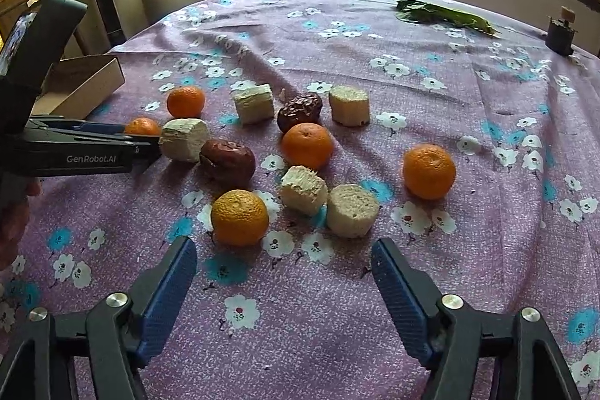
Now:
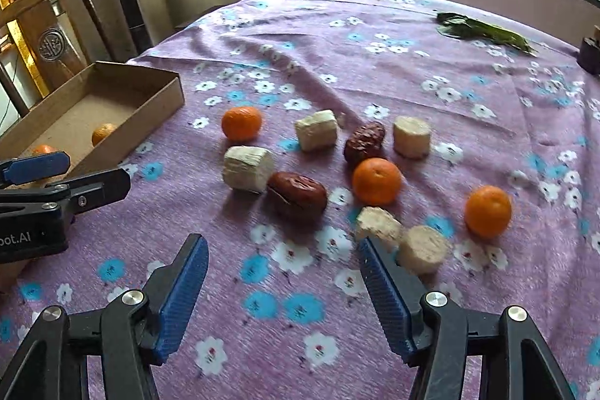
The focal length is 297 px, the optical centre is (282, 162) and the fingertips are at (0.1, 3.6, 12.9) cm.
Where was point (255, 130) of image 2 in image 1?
[198, 109]
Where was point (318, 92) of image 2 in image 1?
[264, 73]
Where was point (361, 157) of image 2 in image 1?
[292, 123]
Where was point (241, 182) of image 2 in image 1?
[176, 151]
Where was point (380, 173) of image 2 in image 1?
[308, 135]
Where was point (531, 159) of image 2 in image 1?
[485, 126]
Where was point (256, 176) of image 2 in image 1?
[188, 143]
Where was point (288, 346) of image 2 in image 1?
[208, 307]
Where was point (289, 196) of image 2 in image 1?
[215, 159]
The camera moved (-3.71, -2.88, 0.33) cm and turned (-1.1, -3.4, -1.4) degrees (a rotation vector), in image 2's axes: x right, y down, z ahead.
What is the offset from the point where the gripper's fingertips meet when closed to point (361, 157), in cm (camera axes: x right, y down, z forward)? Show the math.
In image 1: (292, 123)
Lens distortion: small
Corrected for the turn = (292, 123) rotated by (1.1, 3.4, 1.4) degrees = (311, 117)
Shift in x = 311 − 361 = -50 px
Pixels from centre = 311 − 282 = 29 px
Depth = (focal length × move right − pixels from centre × move ahead) ÷ shift = (297 × (-3.71) − 29 × 0.33) ÷ (-50) = (-1101.87 − 9.57) ÷ (-50) = -1111.44 ÷ (-50) = 22.2 cm
Right of the camera ≈ 6.1 cm
Down from the camera ≈ -0.4 cm
Offset = (right, down, depth) − fingertips = (6.1, -0.4, 22.2) − (0.1, 3.6, 12.9) = (6.0, -4.0, 9.3) cm
Between the fingers? no
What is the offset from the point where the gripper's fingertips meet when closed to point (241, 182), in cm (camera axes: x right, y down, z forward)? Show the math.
In image 1: (176, 151)
Lens distortion: too large to triangulate
Depth ≈ 21.4 cm
Right of the camera = (x − centre x) × depth ÷ focal length = (241 − 282) × 21.4 ÷ 297 = -3.0 cm
Down from the camera = (y − centre y) × depth ÷ focal length = (182 − 162) × 21.4 ÷ 297 = 1.4 cm
Offset = (right, down, depth) − fingertips = (-3.0, 1.4, 21.4) − (0.1, 3.6, 12.9) = (-3.1, -2.2, 8.5) cm
Between the fingers? no
